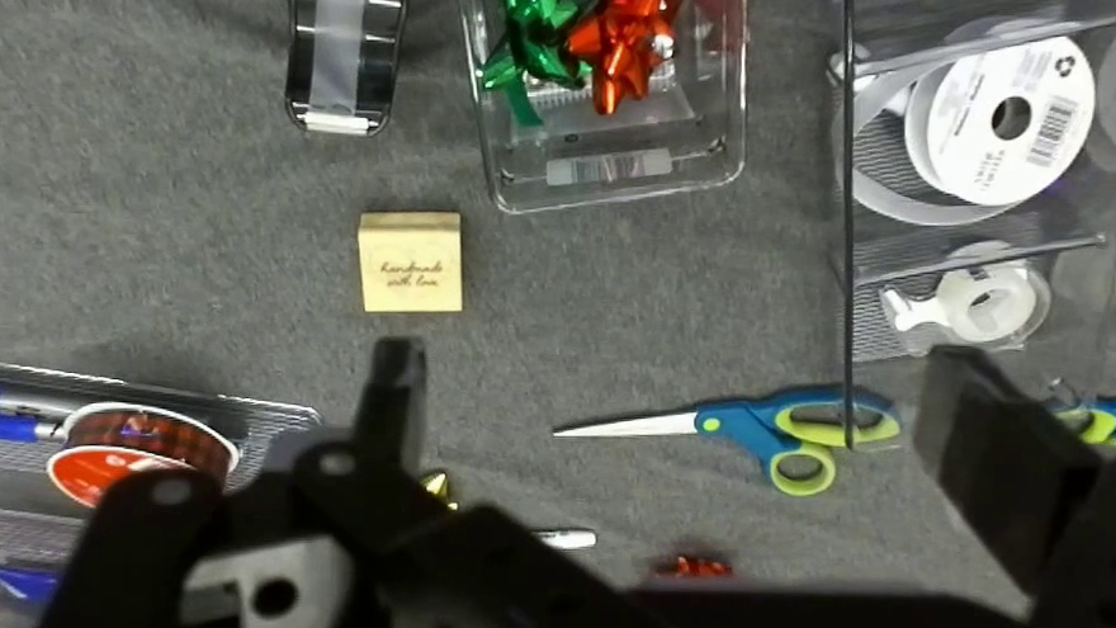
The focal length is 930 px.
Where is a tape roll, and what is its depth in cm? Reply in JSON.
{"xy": [963, 292], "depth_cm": 50.0}
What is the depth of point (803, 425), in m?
0.562
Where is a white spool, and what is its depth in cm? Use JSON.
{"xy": [977, 131], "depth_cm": 42.7}
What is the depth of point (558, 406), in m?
0.562
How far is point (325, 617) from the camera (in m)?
0.116
